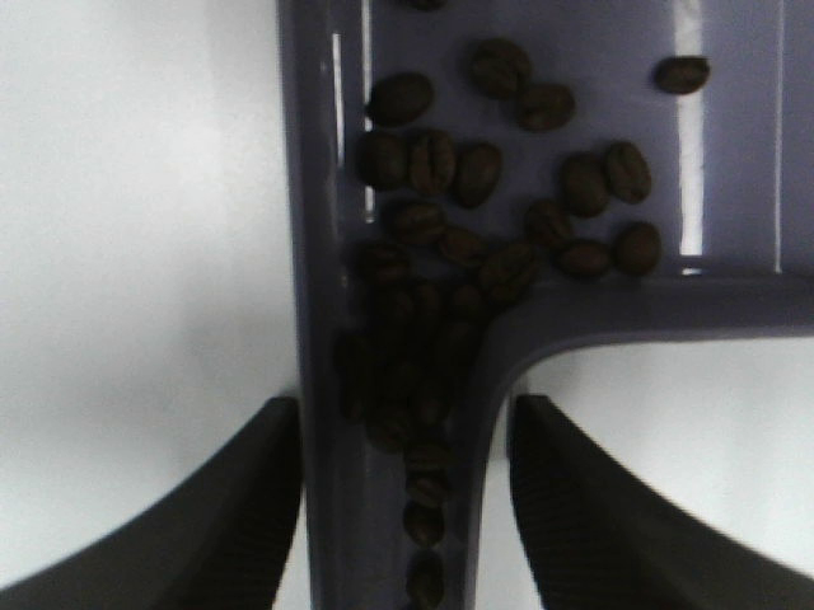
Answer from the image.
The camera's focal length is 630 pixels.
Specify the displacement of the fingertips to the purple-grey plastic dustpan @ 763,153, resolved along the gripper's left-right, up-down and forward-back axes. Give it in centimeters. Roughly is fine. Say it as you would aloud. right by six centimetres, up by five centimetres and forward by one centimetre
